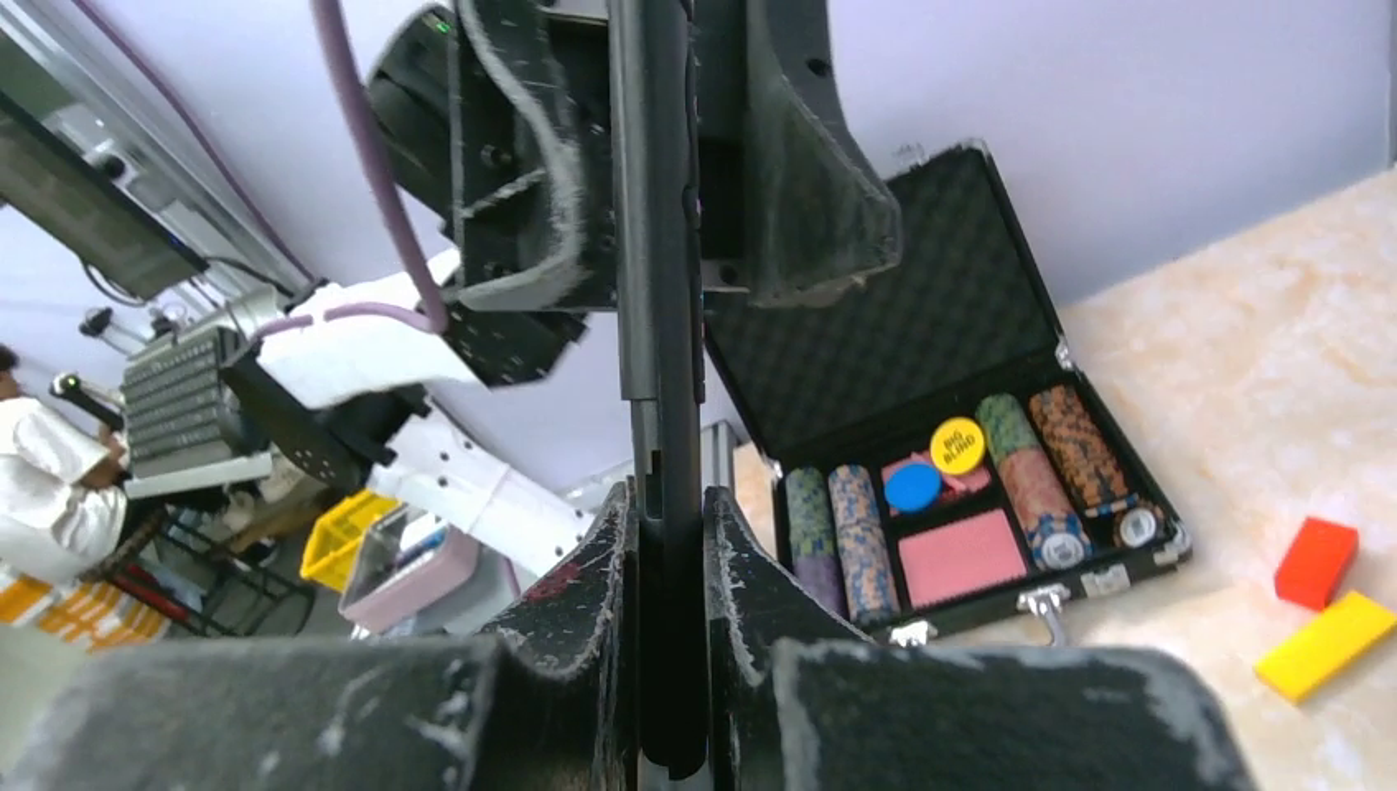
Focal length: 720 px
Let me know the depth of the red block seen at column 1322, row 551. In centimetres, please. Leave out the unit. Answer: 43.1
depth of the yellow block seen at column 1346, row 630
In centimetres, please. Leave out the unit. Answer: 40.7
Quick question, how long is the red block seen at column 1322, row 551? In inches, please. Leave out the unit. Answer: 2.1
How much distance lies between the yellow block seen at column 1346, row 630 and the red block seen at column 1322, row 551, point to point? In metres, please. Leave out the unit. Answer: 0.048
